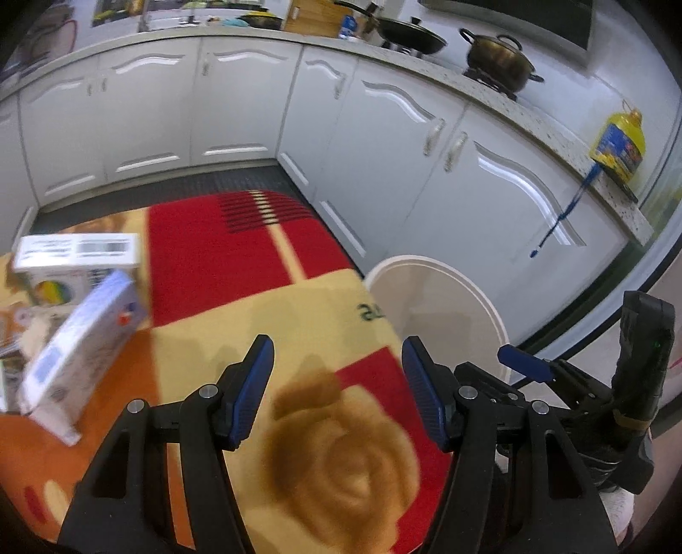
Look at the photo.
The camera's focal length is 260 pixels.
Give the depth of point (358, 401) relative to the camera. In inches, please. A rough figure will do.
around 7 inches
How far away does point (253, 247) sit from the point where this was shot (inches)? A rough figure will do.
around 9 inches
Tell me how far into the scene point (247, 370) sits, measured from the camera. In inches, please. A rough figure will do.
around 4 inches
Any idea how far point (247, 370) is from point (149, 385) (inches)? A rough figure will do.
around 4 inches
Estimate the camera's range to point (149, 385). In inches, please. A rough figure will do.
around 5 inches
what depth is point (439, 214) at
In inches, please. A rough figure will do.
around 24 inches
Could you tell me how far apart point (439, 214) and point (253, 247) really are (inches)? A rough figure will do.
around 20 inches
